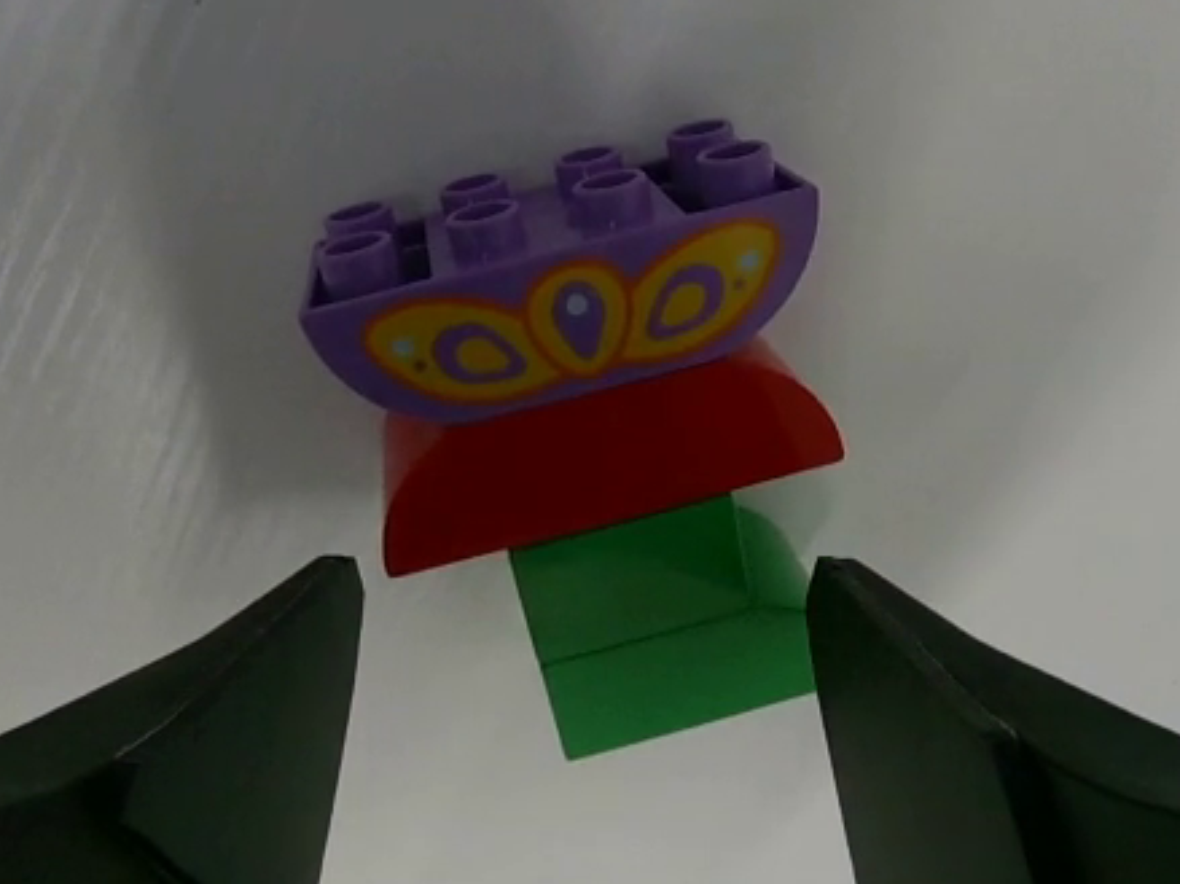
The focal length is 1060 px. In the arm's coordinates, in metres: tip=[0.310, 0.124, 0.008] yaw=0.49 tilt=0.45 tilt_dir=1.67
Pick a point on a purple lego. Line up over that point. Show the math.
Purple lego: pixel (512, 299)
Going straight down, the gripper lands at: (580, 594)
Offset right in the image: about -0.008 m
Offset up in the image: about 0.044 m
Image right, in the arm's axes = (cos(yaw), sin(yaw)) = (cos(0.49), sin(0.49)) = (0.882, 0.471)
Image up, in the arm's axes = (-sin(yaw), cos(yaw)) = (-0.471, 0.882)
Move = offset right * image right + offset up * image up = -0.008 * (0.882, 0.471) + 0.044 * (-0.471, 0.882) = (-0.028, 0.035) m
Goal = tip + move = (0.310, 0.124) + (-0.028, 0.035) = (0.282, 0.159) m
Length of the move = sqrt((-0.028)^2 + 0.035^2) = 0.045 m
Lined up already (within 0.02 m)? 0.045 >= 0.02, so no
